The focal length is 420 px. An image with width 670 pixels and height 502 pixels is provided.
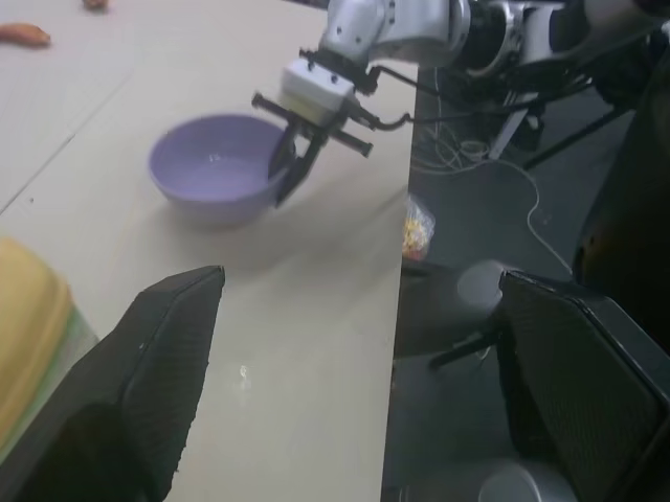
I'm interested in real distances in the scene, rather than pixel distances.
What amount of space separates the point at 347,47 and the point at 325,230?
0.172 metres

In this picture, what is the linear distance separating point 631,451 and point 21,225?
46.7cm

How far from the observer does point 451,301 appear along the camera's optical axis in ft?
1.793

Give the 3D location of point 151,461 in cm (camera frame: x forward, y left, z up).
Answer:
(6.3, 2.8, -3.3)

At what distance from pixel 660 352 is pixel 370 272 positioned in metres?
0.334

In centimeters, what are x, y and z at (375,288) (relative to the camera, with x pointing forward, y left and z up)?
(38.9, -3.8, -3.4)

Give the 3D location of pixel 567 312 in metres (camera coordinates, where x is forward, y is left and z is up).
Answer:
(0.075, -0.043, -0.011)

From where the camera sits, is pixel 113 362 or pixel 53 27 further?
pixel 53 27

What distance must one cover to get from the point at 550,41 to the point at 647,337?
1.187ft

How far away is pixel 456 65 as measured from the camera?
0.370 meters

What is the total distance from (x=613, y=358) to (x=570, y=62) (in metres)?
0.370

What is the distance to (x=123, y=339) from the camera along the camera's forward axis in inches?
2.54

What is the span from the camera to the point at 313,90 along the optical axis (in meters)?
0.317

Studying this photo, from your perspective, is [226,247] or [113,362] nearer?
[113,362]

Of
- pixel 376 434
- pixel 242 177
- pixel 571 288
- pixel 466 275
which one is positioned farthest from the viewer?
pixel 466 275

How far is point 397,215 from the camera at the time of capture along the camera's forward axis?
0.445 m

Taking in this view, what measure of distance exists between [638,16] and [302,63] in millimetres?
248

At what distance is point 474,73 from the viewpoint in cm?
37.5

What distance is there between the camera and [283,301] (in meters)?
0.366

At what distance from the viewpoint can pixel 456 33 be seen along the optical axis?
0.337m

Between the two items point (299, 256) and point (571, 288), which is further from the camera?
point (299, 256)

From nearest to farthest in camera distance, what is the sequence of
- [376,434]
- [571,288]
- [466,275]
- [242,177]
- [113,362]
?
[113,362], [571,288], [376,434], [242,177], [466,275]

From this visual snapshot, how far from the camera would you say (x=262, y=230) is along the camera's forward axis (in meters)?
0.409
